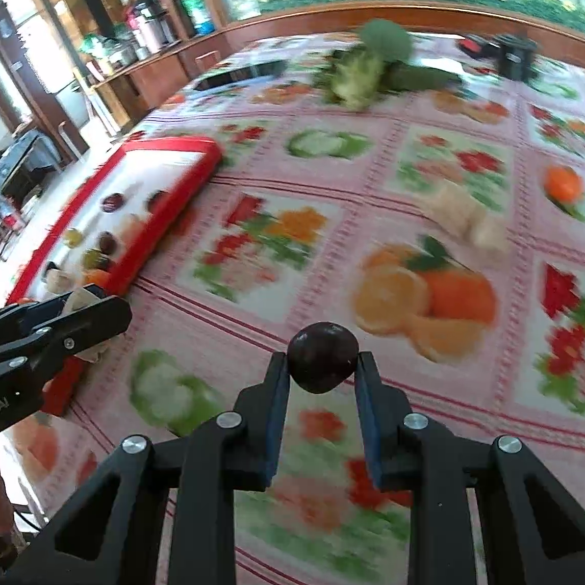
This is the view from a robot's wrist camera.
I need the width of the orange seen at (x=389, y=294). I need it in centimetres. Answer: 4.5 cm.
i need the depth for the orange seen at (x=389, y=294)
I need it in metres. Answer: 0.184 m.
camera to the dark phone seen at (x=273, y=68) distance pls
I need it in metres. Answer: 0.407 m.
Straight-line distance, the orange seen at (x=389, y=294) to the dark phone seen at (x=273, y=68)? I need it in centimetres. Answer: 42.8 cm.
